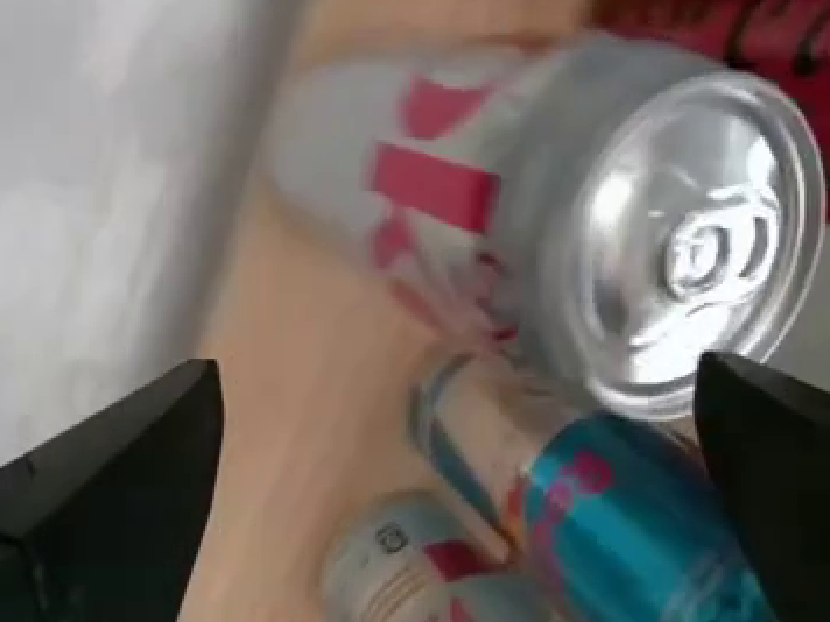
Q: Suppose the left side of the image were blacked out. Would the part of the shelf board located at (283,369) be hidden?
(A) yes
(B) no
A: (A) yes
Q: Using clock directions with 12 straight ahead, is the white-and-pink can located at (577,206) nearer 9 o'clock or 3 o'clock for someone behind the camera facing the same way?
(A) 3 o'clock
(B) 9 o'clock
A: (A) 3 o'clock
